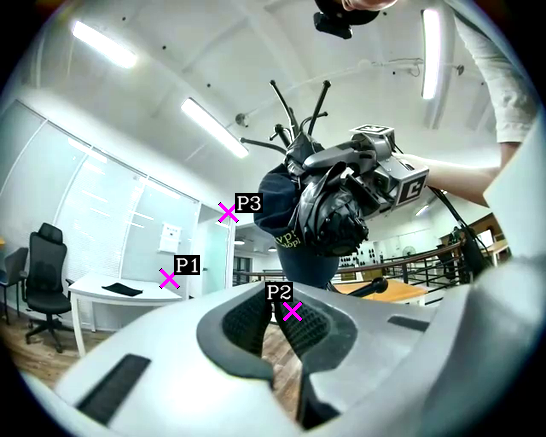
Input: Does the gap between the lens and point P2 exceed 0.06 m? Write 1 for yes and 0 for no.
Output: 1
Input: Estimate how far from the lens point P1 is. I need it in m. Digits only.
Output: 1.8
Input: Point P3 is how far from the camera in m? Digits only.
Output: 3.3
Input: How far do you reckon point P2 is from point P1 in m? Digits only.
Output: 2.7
